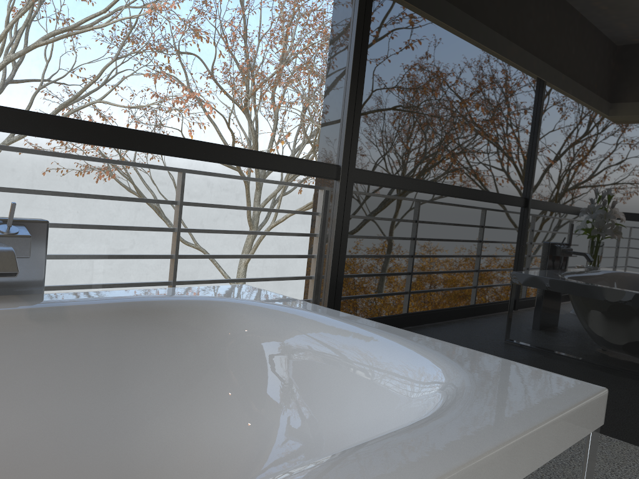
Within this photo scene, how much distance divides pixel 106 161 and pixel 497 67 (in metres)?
3.95

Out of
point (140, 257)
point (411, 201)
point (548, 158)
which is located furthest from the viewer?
point (140, 257)

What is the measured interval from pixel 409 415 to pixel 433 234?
5.83 feet

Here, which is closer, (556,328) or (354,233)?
(556,328)

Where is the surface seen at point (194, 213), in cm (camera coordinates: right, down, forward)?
(-98, -16, 434)

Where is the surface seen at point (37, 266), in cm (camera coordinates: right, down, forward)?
(-84, 10, 165)

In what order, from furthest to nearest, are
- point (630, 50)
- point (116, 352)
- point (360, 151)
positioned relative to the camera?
point (360, 151)
point (630, 50)
point (116, 352)

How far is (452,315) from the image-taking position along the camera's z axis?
2.85 m

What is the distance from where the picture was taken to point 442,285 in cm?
289

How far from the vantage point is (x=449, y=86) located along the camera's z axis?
114 inches

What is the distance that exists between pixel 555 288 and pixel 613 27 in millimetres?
1149

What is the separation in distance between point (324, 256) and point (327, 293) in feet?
13.3

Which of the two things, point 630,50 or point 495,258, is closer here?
point 630,50

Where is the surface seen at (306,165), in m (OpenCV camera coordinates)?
(-0.08, -0.39, 3.14)

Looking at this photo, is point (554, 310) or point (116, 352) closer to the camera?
point (116, 352)

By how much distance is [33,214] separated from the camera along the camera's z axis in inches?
139

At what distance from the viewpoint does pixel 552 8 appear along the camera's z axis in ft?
8.31

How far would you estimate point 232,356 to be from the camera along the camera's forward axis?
67.6 inches

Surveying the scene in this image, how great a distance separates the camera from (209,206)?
6.18 meters

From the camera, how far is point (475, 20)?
9.20ft

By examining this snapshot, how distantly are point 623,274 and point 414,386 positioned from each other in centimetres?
145

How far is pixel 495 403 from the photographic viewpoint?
1068mm

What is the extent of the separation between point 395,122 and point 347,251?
2.65 ft
